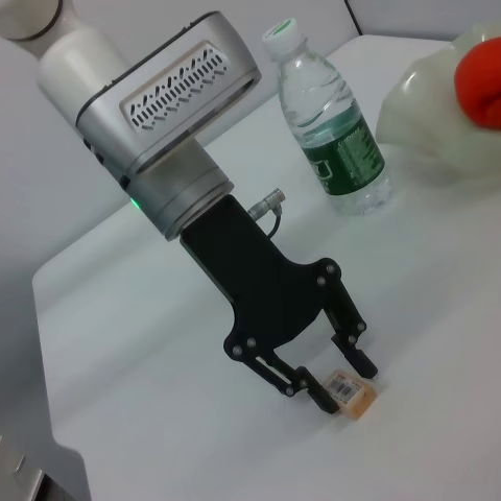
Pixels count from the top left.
breadth of the bottle	2.4 inches
distant one of the eraser, the bottle	the bottle
the bottle measured length	7.1 inches
